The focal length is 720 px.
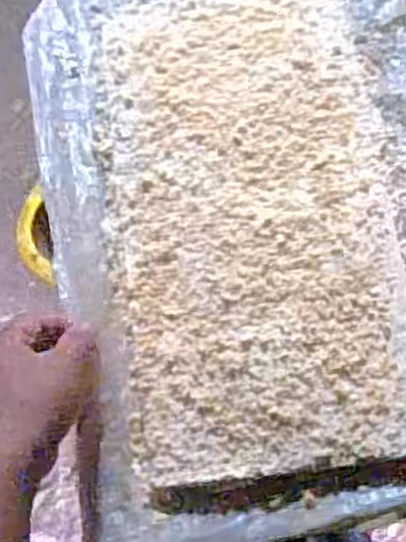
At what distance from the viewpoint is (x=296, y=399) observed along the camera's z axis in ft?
1.758

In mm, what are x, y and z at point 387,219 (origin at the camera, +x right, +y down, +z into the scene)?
(148, -41, 570)

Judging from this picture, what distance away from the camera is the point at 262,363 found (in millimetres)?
546

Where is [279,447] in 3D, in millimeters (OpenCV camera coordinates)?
(58, 132, 533)

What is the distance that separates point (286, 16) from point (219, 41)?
62 millimetres

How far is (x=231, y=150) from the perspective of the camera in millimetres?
612

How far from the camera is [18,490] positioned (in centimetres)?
46.8

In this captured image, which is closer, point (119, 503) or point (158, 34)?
point (119, 503)

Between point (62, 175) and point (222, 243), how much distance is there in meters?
0.164

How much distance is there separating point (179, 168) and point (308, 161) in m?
0.107

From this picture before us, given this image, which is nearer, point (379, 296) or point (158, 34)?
point (379, 296)

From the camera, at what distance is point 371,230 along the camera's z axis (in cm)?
56.5

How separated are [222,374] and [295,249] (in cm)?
11.3

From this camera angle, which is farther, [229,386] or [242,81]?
[242,81]

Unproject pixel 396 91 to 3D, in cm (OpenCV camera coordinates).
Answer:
(16.8, -15.4, 62.0)

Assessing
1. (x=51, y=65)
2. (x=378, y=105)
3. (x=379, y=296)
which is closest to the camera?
(x=379, y=296)

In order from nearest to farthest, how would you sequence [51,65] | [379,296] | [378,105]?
[379,296] < [378,105] < [51,65]

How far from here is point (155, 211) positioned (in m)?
0.619

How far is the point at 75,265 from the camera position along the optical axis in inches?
24.30

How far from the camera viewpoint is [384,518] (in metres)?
0.515

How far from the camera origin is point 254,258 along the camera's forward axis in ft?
1.876

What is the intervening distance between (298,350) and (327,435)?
67 millimetres

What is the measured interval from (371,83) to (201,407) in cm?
31.5
